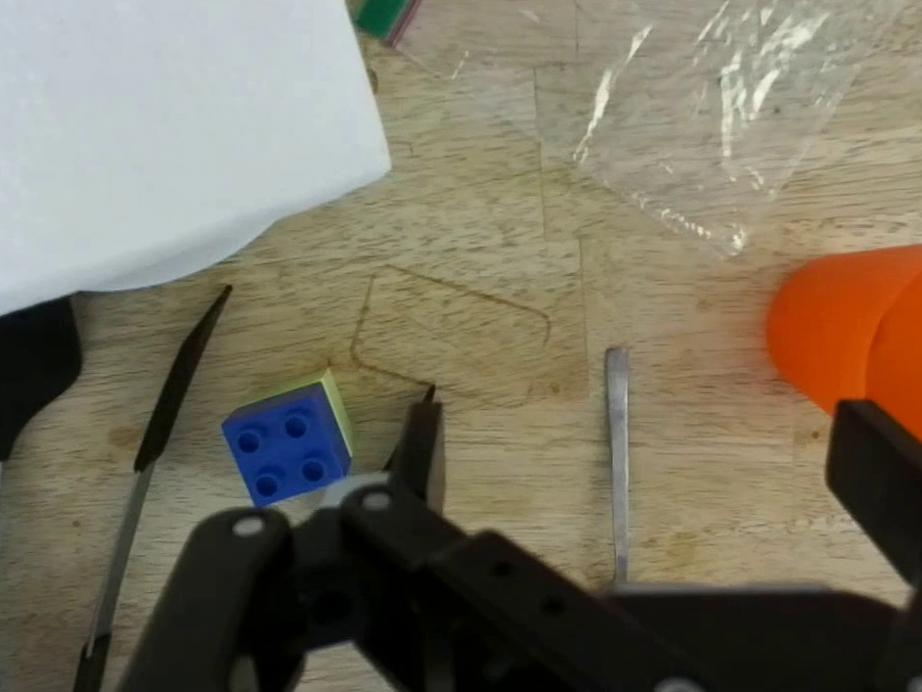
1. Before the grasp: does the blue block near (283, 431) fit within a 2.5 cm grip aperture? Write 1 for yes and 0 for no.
0
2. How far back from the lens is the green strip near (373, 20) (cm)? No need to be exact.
25 cm
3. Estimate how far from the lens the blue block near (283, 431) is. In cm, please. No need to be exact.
23 cm
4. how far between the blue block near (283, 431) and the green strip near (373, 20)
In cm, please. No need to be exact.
15 cm
